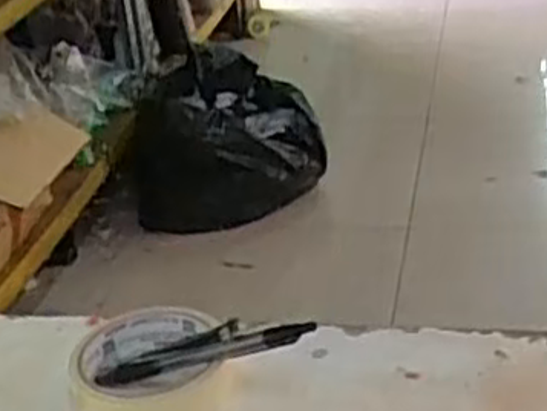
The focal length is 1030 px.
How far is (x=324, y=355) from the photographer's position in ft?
1.927

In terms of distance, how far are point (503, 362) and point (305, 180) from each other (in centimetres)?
168.6

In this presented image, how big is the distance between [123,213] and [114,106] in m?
0.232

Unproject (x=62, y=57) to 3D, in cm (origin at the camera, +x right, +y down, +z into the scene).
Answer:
(-47.5, -33.2, 230.8)

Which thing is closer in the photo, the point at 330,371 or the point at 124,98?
the point at 330,371

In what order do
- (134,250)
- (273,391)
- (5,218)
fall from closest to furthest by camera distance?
(273,391)
(5,218)
(134,250)

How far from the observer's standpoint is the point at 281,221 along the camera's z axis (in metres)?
2.136

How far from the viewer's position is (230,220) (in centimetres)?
223.8

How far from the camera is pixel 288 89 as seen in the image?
2388 millimetres

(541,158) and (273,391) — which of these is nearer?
(273,391)

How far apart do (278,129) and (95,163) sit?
1.317 feet

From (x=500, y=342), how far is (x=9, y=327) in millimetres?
304

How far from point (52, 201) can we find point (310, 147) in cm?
60.9

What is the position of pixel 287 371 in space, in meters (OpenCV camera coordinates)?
(0.008, 0.094, 0.576)

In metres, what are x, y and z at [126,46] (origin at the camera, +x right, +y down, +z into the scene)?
(-0.340, -0.366, 2.385)

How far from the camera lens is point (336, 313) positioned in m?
2.253

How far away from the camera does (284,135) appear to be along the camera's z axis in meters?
2.258

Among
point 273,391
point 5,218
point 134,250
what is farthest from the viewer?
point 134,250

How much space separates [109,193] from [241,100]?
375 mm

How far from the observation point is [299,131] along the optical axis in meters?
2.261

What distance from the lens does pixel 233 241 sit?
7.025 ft

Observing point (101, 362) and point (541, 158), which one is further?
point (541, 158)

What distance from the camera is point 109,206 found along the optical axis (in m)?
2.224
